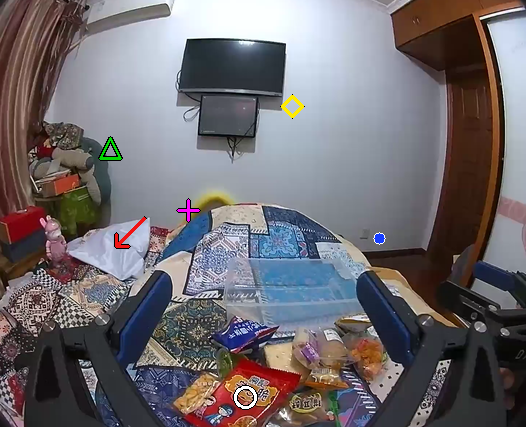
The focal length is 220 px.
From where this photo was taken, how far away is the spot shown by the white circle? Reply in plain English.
7.1 in.
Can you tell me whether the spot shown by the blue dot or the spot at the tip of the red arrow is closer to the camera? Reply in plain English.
Should be the spot at the tip of the red arrow.
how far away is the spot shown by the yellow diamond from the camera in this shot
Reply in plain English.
The spot shown by the yellow diamond sits about 56.5 in away.
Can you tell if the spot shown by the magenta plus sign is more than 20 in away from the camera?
yes
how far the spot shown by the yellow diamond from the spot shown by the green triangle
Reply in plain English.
Around 55.3 in.
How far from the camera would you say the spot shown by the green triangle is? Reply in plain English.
The spot shown by the green triangle sits about 53.8 in away.
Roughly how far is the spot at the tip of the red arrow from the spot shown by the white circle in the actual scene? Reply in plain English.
Roughly 35.1 in.
